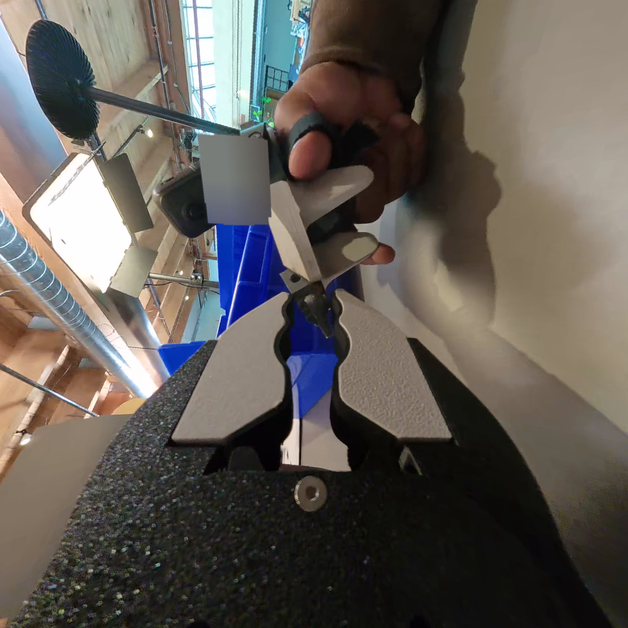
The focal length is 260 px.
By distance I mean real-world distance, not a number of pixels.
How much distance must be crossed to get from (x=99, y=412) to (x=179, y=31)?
265.16 inches

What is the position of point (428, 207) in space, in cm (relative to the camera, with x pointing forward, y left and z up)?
(18.6, -8.1, 7.5)

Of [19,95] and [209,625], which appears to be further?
[19,95]

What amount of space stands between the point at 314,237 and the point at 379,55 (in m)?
0.12

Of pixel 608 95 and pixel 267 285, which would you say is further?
pixel 267 285

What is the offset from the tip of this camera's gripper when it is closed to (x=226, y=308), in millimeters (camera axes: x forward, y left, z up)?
(369, 170, 2)

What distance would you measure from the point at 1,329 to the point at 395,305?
4.15 metres

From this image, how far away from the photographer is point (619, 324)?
0.08 metres

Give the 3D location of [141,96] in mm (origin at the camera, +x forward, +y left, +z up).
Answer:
(4106, 2689, 3393)

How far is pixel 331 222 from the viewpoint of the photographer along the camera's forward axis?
0.583ft

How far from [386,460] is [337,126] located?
188 mm

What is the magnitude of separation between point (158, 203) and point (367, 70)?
17.2cm

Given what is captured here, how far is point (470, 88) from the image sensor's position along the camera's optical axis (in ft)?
0.53

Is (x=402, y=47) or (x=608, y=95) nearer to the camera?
(x=608, y=95)

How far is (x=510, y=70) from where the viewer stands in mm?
134

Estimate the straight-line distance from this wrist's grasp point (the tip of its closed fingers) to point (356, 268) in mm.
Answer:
179

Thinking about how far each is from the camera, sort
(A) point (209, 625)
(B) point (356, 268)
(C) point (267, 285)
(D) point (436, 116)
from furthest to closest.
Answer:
(B) point (356, 268) > (C) point (267, 285) > (D) point (436, 116) > (A) point (209, 625)

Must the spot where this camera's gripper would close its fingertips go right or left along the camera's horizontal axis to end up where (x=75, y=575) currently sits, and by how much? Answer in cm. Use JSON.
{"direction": "left", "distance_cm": 3.8}

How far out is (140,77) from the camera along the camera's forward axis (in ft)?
14.06

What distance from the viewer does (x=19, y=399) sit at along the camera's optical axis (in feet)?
8.82

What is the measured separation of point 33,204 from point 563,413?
0.76 m

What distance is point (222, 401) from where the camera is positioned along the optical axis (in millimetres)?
72

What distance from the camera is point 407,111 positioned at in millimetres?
192

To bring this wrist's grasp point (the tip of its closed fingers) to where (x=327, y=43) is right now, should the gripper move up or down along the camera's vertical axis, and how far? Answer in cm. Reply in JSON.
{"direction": "up", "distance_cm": 16.7}

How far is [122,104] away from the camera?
121.1 cm

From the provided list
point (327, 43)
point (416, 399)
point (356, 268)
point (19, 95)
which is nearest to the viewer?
point (416, 399)

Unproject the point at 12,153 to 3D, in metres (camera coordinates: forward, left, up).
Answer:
(1.796, 2.054, 1.093)
